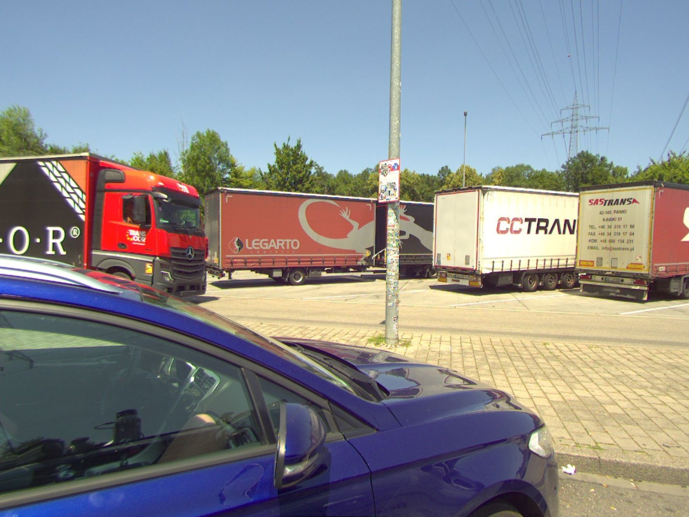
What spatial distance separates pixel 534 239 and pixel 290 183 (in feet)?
102

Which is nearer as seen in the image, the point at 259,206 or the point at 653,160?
the point at 259,206

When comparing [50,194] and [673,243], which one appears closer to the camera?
[50,194]

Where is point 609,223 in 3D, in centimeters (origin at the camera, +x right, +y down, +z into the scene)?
(951, -121, 1543)

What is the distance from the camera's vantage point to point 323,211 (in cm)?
1970

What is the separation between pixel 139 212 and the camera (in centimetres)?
1338

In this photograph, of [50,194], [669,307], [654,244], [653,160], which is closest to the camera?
[50,194]

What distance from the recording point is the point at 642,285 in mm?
19435

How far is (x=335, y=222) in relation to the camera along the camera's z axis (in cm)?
2001

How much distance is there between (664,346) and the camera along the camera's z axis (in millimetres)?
6619

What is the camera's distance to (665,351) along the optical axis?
6289 mm

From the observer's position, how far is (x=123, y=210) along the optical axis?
1302 cm

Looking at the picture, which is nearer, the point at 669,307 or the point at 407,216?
the point at 669,307

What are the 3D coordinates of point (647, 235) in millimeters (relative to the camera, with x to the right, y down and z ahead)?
(10071, -722, 14326)

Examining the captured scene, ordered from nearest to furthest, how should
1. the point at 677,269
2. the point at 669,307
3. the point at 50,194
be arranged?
1. the point at 50,194
2. the point at 669,307
3. the point at 677,269

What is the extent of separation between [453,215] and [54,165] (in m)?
13.5

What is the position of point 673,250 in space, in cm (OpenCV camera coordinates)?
(1182, -29, 1546)

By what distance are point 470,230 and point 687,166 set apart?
3364cm

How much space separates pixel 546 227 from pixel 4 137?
46.0 meters

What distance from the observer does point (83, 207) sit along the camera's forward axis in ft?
37.6

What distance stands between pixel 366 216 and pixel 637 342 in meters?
14.9

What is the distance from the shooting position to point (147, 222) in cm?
1158

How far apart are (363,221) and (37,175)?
13.3 metres
